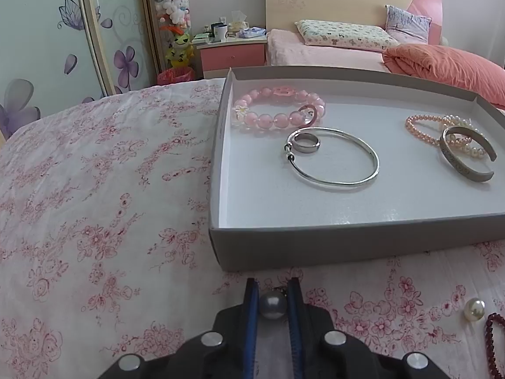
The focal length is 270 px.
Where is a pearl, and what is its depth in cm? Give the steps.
Pixel: (272, 303)
Edges: (272, 290), (272, 319)
Span in the image = 319 − 290 = 29 px
True span ≈ 1.4 cm
Distance from the camera = focal length × true span / span in the image = 270 × 1.4 / 29 = 13.0 cm
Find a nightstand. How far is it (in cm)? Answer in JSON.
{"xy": [233, 53], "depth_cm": 152.1}
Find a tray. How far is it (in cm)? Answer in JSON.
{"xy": [269, 219], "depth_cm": 15.6}
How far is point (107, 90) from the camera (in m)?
1.121
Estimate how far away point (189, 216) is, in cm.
16.0
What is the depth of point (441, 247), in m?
0.137
